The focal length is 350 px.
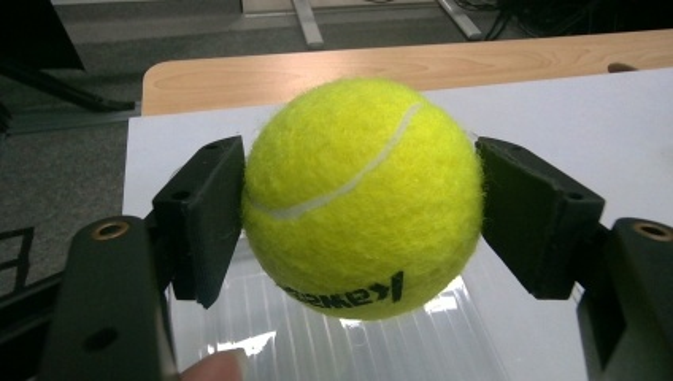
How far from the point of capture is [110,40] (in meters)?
1.362

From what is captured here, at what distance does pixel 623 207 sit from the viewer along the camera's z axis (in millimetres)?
269

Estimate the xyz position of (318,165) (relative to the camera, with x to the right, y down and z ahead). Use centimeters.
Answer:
(-0.4, -0.6, 8.2)

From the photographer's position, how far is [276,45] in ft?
4.839

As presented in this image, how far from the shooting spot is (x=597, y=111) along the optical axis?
13.28 inches

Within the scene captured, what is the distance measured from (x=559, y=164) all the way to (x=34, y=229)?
1.156 meters

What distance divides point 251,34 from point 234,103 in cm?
135.6

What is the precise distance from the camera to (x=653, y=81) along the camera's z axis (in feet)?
1.244

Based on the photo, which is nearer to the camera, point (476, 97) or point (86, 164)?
point (476, 97)

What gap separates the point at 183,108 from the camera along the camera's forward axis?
12.15 inches

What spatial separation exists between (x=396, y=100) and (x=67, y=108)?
4.591 ft

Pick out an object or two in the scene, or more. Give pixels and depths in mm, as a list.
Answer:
- yellow tennis ball (361, 197): 79 mm

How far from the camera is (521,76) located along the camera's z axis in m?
0.397

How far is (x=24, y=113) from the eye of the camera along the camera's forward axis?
1098mm

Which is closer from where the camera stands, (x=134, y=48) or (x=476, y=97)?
(x=476, y=97)

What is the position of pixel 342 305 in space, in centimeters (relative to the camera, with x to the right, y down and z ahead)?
(0.2, 3.0, 9.1)

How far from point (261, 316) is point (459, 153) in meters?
0.153

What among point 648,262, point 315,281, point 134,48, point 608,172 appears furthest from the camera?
point 134,48
